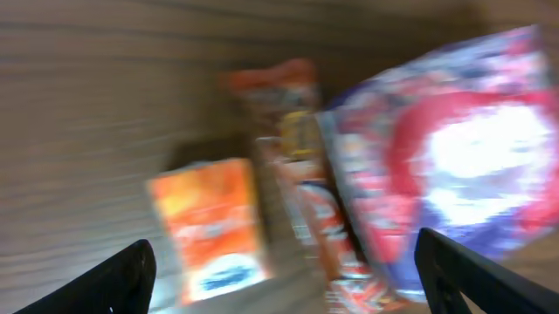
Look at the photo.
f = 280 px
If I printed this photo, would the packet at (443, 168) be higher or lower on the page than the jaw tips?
higher

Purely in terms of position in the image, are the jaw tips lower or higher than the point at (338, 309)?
higher

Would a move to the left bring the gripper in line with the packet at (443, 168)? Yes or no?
no

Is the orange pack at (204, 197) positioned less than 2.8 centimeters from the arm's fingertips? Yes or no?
no

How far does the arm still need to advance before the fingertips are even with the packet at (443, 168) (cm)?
5.6 centimeters

